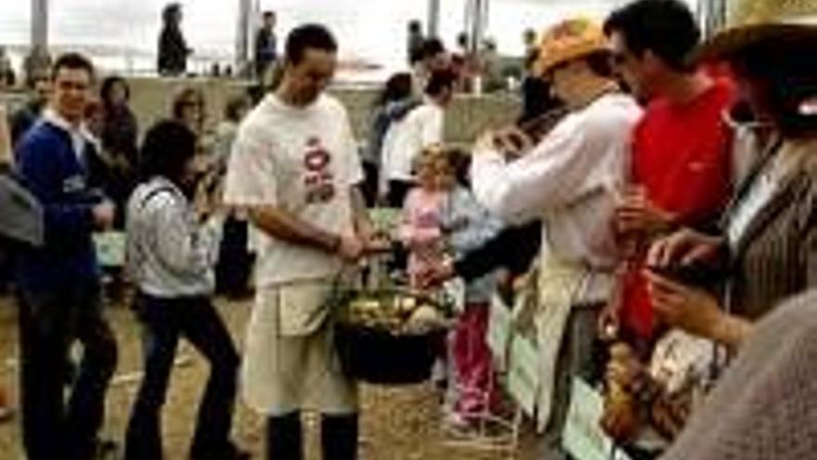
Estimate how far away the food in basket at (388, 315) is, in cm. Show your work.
Edges: (344, 302), (449, 325)
Physical size ~ 33.5 cm
Apparent size = sqrt((449 - 344)**2 + (325 - 302)**2) = 107 px
Focal length ~ 1730 px
Distance from the camera = focal length * physical size / apparent size = 1730 * 33.5 / 107 = 541.6 cm
